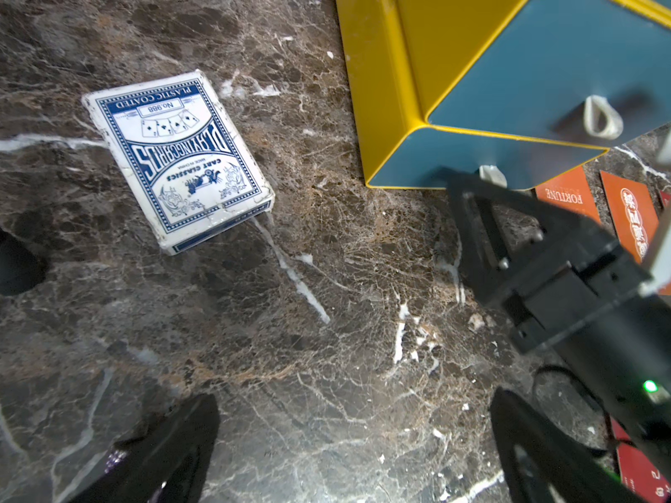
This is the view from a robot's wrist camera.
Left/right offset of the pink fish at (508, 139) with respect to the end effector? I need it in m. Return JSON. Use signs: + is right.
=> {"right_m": null}
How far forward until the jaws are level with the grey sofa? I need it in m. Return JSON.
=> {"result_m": null}
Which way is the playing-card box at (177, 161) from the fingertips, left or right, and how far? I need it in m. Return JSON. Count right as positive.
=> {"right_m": -0.098}
